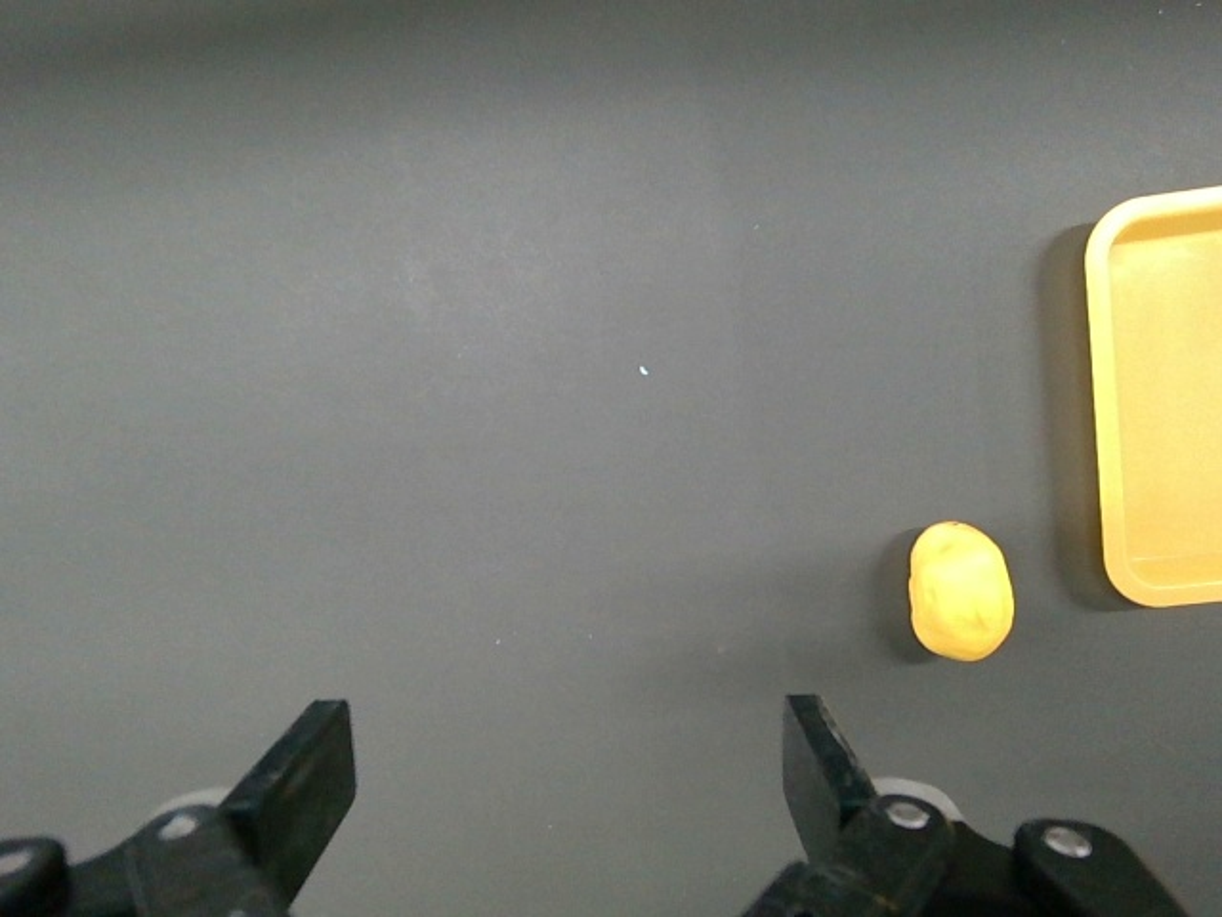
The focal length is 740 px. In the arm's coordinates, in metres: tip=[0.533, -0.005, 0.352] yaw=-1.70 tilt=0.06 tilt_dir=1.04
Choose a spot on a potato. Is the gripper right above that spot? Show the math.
Potato: at (963, 591)
Where the gripper would land: (632, 521)
Offset right in the image ≈ 0.210 m
Offset up in the image ≈ -0.040 m
Image right, in the arm's axes = (cos(yaw), sin(yaw)) = (cos(-1.70), sin(-1.70)) = (-0.129, -0.992)
Image up, in the arm's axes = (-sin(yaw), cos(yaw)) = (0.992, -0.129)
Move = offset right × image right + offset up × image up = 0.210 × (-0.129, -0.992) + (-0.040) × (0.992, -0.129) = (-0.067, -0.203) m
Target = tip + move = (0.533, -0.005) + (-0.067, -0.203) = (0.466, -0.208) m
Distance to move = √((-0.067)² + (-0.203)²) = 0.214 m
Lined up (within 0.02 m)? 0.214 ≥ 0.02, so no
